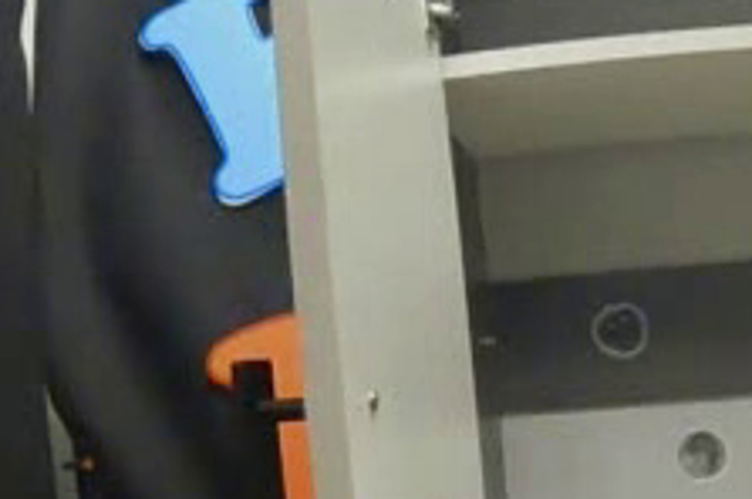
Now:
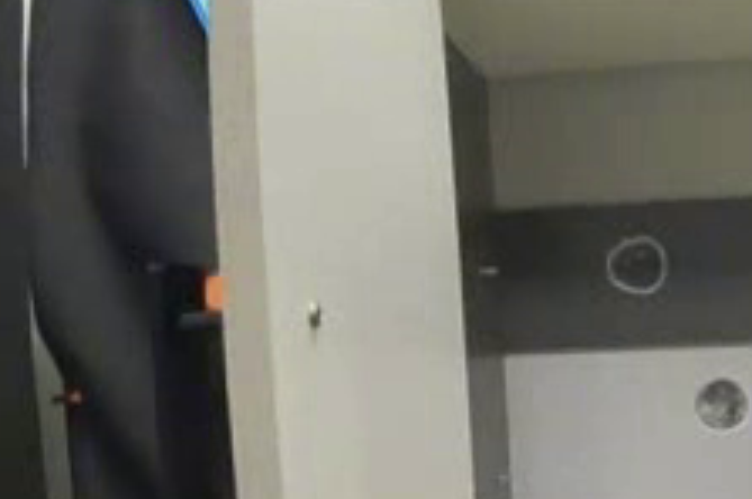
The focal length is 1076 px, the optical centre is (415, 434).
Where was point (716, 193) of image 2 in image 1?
[691, 260]
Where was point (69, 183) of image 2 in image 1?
[76, 255]
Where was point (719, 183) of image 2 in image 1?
[694, 250]
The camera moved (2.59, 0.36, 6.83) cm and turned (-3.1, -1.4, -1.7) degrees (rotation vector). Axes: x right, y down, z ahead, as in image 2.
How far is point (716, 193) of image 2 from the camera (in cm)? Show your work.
Same point in image 1: (691, 260)
Lens distortion: too large to triangulate
Depth by eye ≈ 77.4 cm
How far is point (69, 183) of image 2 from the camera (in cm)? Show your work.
Same point in image 1: (76, 255)
Lens distortion: too large to triangulate
Depth by eye ≈ 114.4 cm
